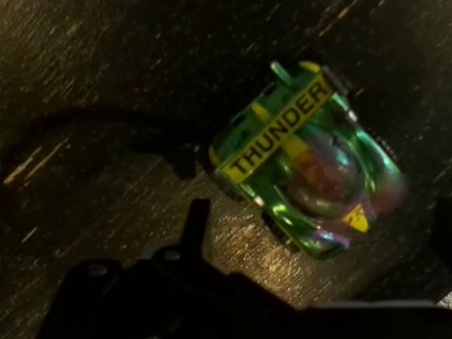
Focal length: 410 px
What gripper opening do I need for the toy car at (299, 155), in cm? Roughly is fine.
7cm.
